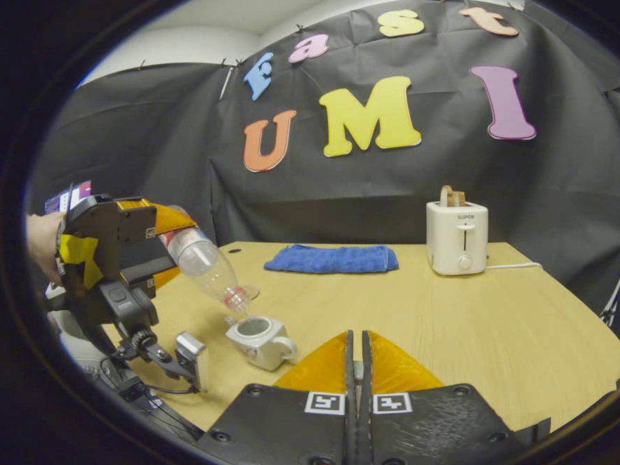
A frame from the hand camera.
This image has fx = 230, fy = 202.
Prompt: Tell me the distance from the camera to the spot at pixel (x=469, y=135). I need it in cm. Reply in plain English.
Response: The spot at pixel (x=469, y=135) sits about 45.4 cm away.

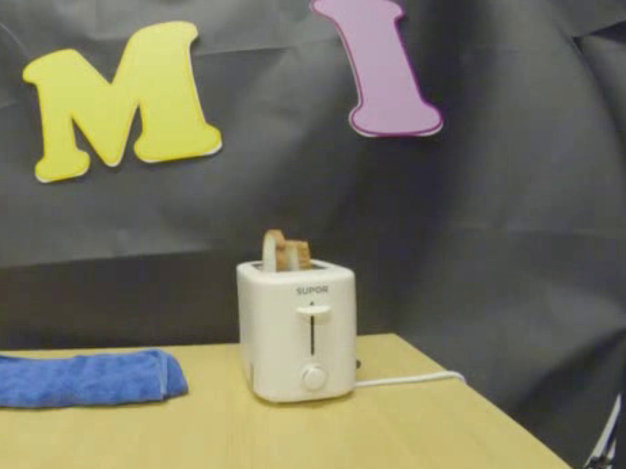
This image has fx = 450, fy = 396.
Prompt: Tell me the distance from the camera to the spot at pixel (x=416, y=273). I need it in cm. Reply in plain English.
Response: The spot at pixel (x=416, y=273) sits about 71.1 cm away.

